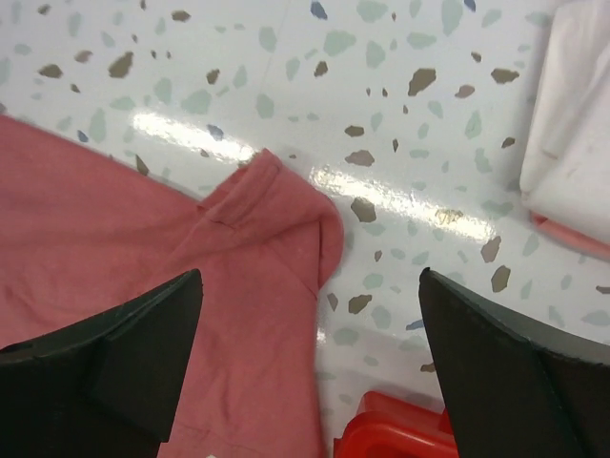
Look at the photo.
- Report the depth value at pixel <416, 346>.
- 28.3 cm.
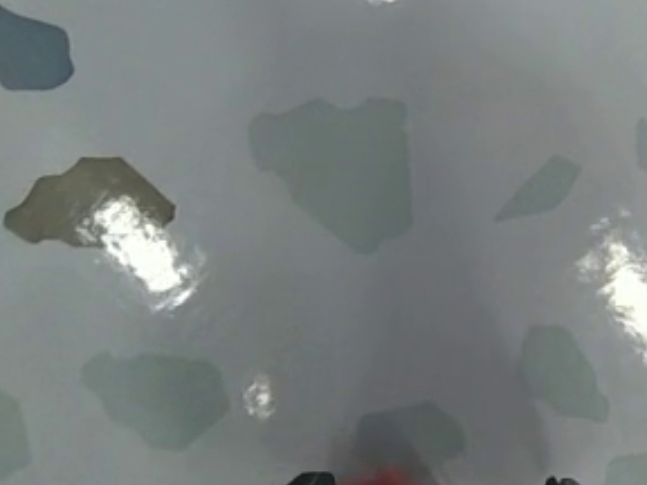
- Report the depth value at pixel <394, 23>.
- 13.9 cm.
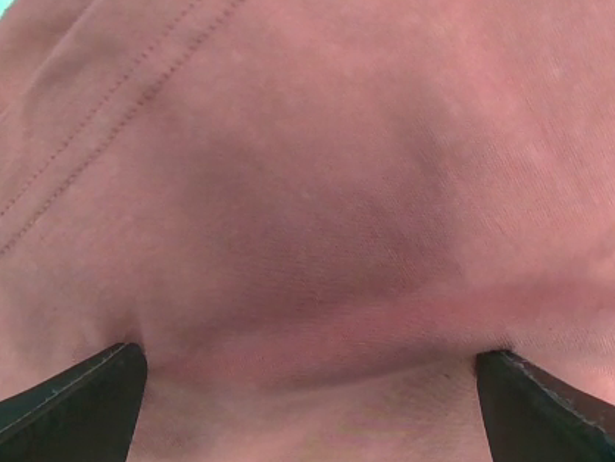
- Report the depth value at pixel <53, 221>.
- 14.7 cm.
